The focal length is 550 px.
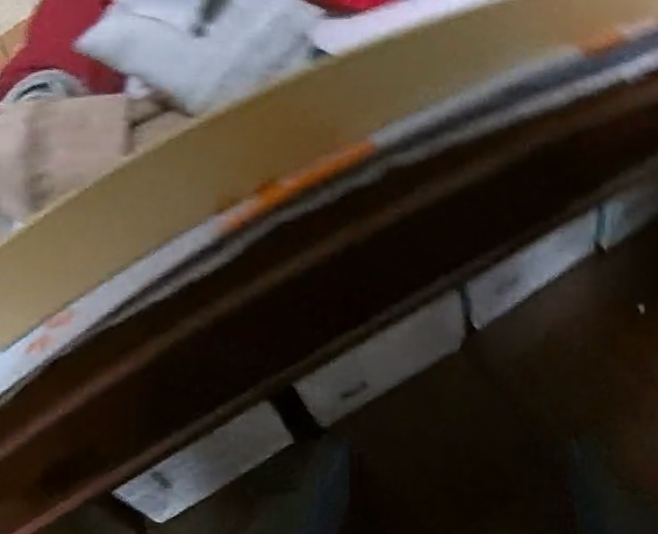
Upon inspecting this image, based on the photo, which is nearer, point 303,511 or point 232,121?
point 303,511

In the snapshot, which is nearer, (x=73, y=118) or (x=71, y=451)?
(x=71, y=451)

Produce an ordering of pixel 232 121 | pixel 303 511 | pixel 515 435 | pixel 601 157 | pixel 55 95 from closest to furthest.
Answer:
pixel 303 511 → pixel 232 121 → pixel 601 157 → pixel 55 95 → pixel 515 435

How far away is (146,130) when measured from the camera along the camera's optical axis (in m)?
0.184

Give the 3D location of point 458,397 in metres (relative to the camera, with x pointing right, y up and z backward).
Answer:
(0.064, -0.066, -0.265)

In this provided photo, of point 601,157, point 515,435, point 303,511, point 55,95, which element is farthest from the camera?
point 515,435

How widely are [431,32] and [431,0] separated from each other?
11.6cm

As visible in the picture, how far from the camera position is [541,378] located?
257 mm

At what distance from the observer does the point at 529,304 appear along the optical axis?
29.0 cm

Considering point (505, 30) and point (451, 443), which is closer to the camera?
point (505, 30)

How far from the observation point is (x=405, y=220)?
0.149 metres

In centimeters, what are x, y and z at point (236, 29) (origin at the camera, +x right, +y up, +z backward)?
(-3.5, 8.0, -17.4)

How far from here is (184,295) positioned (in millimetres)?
144

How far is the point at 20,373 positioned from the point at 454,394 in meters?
0.204

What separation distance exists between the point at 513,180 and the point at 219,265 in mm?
89

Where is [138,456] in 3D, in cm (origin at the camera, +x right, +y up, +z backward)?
(-6.7, -6.1, -17.0)

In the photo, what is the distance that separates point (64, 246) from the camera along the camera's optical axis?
141 mm

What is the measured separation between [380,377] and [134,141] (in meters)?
0.164

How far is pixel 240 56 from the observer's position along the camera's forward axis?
0.174 metres

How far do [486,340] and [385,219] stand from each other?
16.1cm

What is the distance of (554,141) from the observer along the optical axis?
152 mm

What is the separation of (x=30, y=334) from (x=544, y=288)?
0.260 m

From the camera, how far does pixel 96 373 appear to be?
0.138 metres
